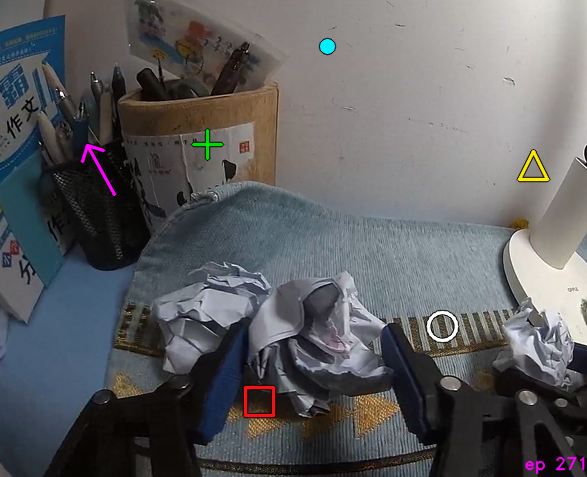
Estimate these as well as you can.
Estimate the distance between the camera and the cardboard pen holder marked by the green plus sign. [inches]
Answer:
4.8 inches.
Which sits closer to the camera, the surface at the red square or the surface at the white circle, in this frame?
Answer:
The surface at the red square.
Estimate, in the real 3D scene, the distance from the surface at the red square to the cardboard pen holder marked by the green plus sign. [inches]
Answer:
5.0 inches.
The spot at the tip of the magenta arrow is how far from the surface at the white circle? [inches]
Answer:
10.0 inches.
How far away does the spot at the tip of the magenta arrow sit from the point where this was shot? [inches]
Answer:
5.2 inches.
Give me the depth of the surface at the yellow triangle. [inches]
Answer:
7.6 inches.
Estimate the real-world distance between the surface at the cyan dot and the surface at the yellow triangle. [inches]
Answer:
8.8 inches.
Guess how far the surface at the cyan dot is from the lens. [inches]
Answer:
6.2 inches.
